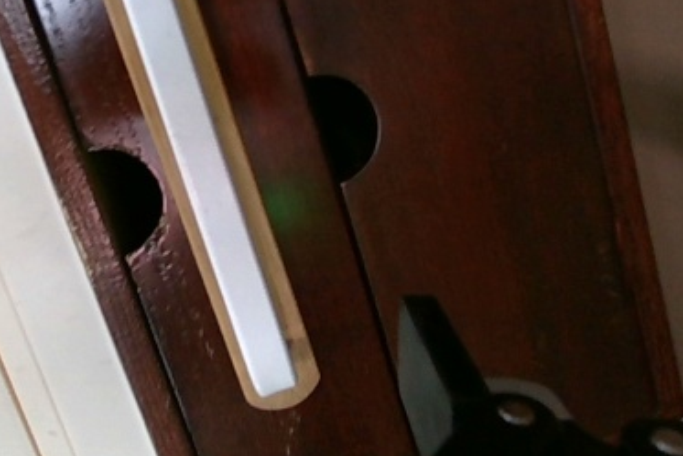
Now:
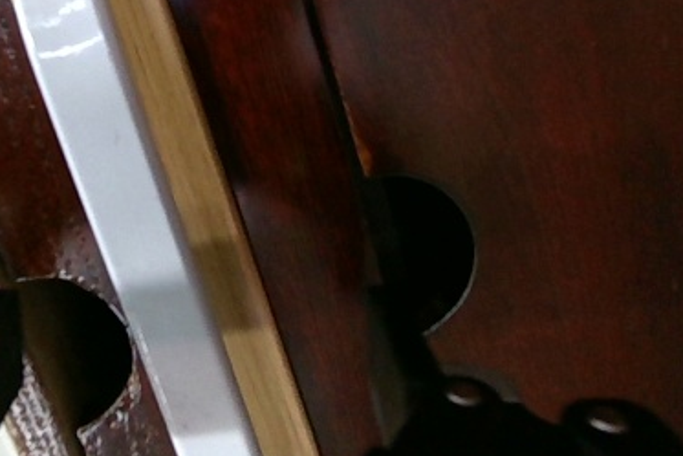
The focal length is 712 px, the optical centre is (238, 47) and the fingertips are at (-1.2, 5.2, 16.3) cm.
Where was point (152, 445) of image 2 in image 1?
[176, 268]
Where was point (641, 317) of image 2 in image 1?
[484, 167]
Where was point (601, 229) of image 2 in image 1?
[455, 109]
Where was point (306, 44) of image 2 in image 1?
out of view
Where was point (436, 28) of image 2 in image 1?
out of view
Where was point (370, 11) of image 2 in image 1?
out of view
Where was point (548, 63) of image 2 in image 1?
[417, 4]
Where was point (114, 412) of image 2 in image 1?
[150, 243]
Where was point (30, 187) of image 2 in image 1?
[99, 87]
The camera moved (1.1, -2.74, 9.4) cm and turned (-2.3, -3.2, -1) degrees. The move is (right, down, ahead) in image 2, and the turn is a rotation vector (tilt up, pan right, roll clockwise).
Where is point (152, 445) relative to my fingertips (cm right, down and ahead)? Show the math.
Match in image 1: (176, 268)
Lens distortion: small
Without the rotation = (176, 268) rotated by (2.3, 3.2, 1) degrees = (213, 236)
Parallax in y = 236 - 445 = -209 px
Pixels from centre = 236 - 47 = 189 px
Depth = (focal length × move down - pixels from centre × move ahead) / parallax = (712 × (-2.74) - 189 × 9.4) / (-209) = (-1950.88 - 1776.6) / (-209) = -3727.48 / (-209) = 17.8 cm
Right of the camera = (x - centre x) × depth / focal length = (152 - 238) × 17.8 / 712 = -2.1 cm
Down from the camera = (y - centre y) × depth / focal length = (445 - 47) × 17.8 / 712 = 10.0 cm
Offset = (right, down, depth) - fingertips = (-2.1, 10.0, 17.8) - (-1.2, 5.2, 16.3) = (-0.9, 4.8, 1.5) cm
Between the fingers? no
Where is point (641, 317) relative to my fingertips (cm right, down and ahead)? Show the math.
Match in image 1: (484, 167)
Lens distortion: small
Without the rotation = (484, 167) rotated by (2.3, 3.2, 1) degrees = (526, 145)
Parallax in y = 145 - 317 = -172 px
Pixels from centre = 145 - 47 = 98 px
Depth = (focal length × move down - pixels from centre × move ahead) / parallax = (712 × (-2.74) - 98 × 9.4) / (-172) = (-1950.88 - 921.2) / (-172) = -2872.08 / (-172) = 16.7 cm
Right of the camera ≈ 9.6 cm
Down from the camera ≈ 6.4 cm
Offset = (right, down, depth) - fingertips = (9.6, 6.4, 16.7) - (-1.2, 5.2, 16.3) = (10.8, 1.2, 0.4) cm
Between the fingers? no
